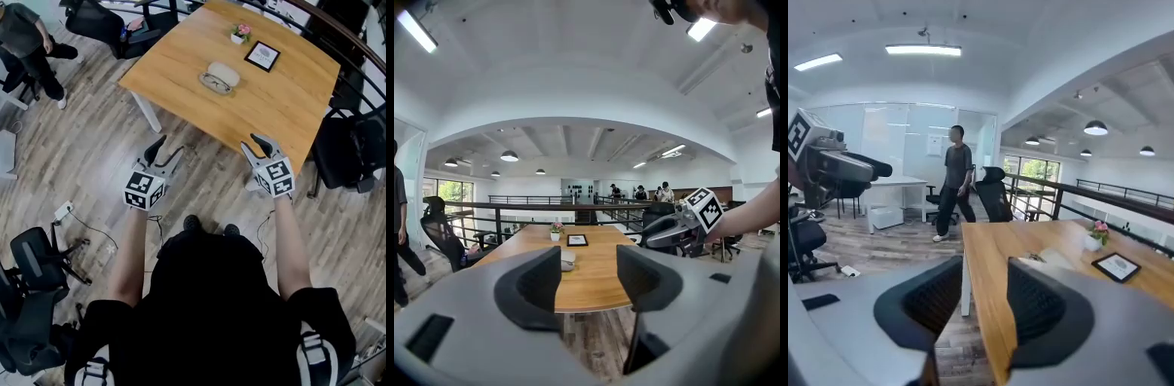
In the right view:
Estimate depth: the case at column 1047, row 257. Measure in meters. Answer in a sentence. The depth of the case at column 1047, row 257 is 0.506 m.
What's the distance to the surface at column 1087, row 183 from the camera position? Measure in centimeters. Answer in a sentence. The range from the camera to the surface at column 1087, row 183 is 592.7 cm.
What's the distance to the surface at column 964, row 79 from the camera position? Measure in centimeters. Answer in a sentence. The surface at column 964, row 79 lies at roughly 281.5 cm from the camera.
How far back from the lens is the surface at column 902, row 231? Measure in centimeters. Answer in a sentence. The camera sees the surface at column 902, row 231 at a depth of 213.4 cm.
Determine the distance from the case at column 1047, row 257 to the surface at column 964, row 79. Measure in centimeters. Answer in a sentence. The direct distance between the case at column 1047, row 257 and the surface at column 964, row 79 works out to 368.3 cm.
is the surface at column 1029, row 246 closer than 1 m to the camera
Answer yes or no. yes
